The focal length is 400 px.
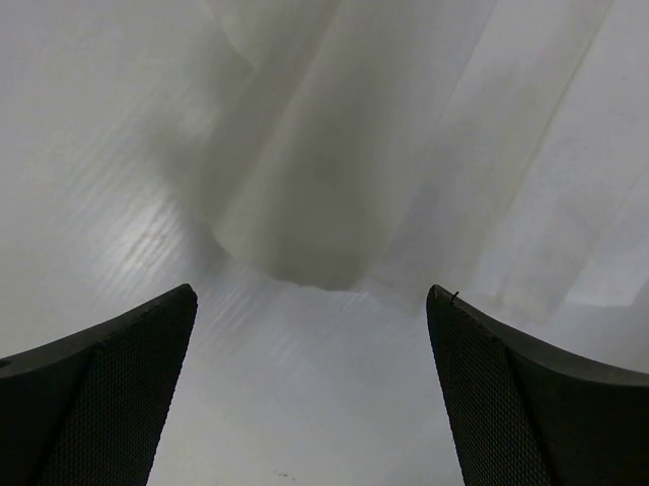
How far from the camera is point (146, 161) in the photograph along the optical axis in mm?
176

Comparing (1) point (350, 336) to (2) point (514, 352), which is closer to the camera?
(2) point (514, 352)

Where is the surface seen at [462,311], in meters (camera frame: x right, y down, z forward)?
(0.039, 0.018, 0.113)

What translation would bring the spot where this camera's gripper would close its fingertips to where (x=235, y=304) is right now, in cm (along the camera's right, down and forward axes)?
(-3.9, 1.3, 5.4)

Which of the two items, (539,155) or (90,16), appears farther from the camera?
(539,155)

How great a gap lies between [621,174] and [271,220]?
19.1cm

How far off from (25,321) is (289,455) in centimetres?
16.0

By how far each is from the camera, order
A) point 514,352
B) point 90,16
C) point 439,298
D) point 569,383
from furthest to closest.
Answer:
point 90,16
point 439,298
point 514,352
point 569,383

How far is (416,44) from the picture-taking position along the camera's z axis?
0.178 meters

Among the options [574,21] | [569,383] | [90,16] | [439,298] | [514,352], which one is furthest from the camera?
[574,21]

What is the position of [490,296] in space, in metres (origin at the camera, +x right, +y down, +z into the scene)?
(0.095, 0.028, 0.227)

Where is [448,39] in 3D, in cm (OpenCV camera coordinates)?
(5.7, -9.4, 18.0)

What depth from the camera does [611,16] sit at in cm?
18.8

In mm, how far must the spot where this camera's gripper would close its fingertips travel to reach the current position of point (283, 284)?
57

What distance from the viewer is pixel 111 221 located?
0.182 m

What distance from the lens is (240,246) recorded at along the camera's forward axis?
19.5 cm

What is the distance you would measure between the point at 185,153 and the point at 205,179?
1.4cm

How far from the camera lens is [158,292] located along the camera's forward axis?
195mm

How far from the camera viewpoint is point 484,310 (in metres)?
0.229

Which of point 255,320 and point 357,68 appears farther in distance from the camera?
point 255,320

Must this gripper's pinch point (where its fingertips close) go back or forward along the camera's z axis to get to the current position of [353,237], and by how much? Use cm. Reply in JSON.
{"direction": "forward", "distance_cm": 5.3}

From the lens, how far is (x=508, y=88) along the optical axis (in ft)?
0.627

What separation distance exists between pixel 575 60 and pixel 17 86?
25.0 cm

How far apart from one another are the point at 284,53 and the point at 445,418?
0.749 feet

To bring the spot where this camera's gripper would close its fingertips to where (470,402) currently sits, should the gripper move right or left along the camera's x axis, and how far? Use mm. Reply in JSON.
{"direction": "right", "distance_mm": 44}

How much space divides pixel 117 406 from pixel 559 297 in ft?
0.774

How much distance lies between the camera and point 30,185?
172 millimetres
